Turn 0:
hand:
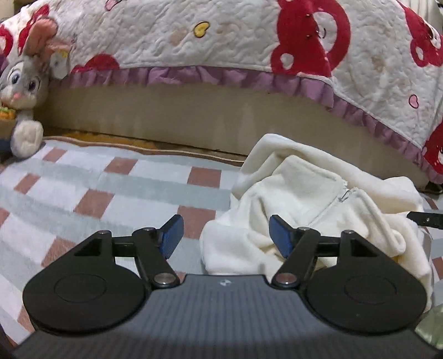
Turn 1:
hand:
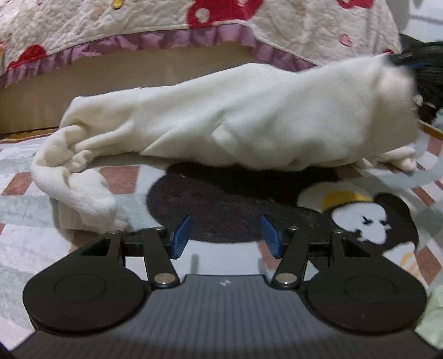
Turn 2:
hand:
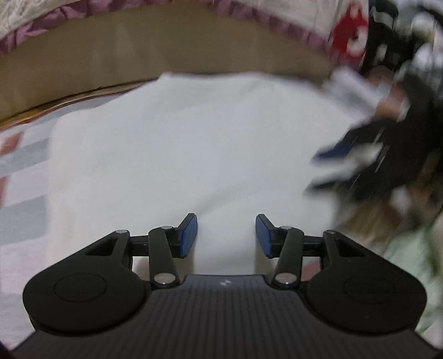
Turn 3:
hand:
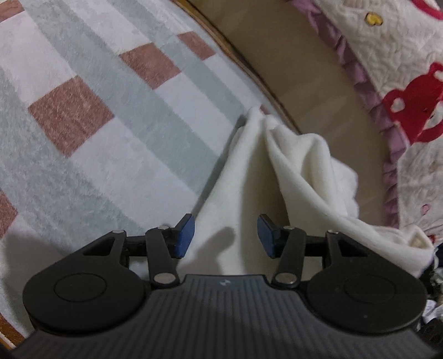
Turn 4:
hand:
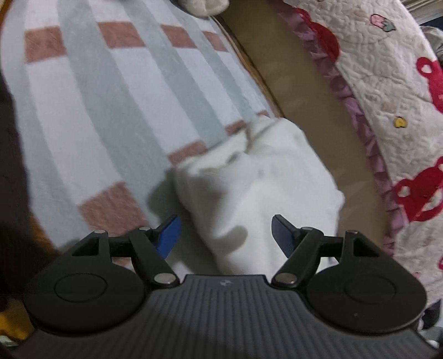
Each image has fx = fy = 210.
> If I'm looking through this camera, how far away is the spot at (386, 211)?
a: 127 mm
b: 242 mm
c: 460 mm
c
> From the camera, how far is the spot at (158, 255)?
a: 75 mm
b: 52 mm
a
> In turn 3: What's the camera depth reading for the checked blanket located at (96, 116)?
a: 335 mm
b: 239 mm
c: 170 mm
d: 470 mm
c
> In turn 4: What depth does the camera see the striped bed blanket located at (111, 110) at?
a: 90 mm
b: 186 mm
b
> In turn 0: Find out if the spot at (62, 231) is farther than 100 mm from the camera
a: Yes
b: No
a
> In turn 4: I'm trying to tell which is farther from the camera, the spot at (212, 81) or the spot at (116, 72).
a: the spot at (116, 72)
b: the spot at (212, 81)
b
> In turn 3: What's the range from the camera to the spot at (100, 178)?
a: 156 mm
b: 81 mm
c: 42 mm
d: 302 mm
a
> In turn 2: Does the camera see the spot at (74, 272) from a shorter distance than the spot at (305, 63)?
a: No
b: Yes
b
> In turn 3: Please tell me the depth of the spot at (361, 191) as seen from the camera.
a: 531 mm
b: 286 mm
a
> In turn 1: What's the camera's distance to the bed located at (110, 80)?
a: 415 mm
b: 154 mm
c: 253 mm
a
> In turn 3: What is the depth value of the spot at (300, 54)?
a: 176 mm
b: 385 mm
b
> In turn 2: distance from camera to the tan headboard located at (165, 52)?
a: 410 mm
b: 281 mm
a
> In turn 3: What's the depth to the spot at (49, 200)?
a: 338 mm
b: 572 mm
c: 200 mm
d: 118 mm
d
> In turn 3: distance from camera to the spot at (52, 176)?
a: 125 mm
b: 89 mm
a
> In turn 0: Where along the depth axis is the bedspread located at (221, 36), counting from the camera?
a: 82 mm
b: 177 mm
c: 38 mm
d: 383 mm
d
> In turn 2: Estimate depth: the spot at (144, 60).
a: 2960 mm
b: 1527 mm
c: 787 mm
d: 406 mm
d
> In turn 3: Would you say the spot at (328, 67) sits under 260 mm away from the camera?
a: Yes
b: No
b
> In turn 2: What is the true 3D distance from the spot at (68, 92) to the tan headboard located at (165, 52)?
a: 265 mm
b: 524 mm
a
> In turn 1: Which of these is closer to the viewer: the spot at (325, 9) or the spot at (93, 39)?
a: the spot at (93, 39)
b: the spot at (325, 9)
a
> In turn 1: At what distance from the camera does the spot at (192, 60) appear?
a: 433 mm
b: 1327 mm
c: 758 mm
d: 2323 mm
a
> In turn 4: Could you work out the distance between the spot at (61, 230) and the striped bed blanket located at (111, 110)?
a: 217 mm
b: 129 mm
b
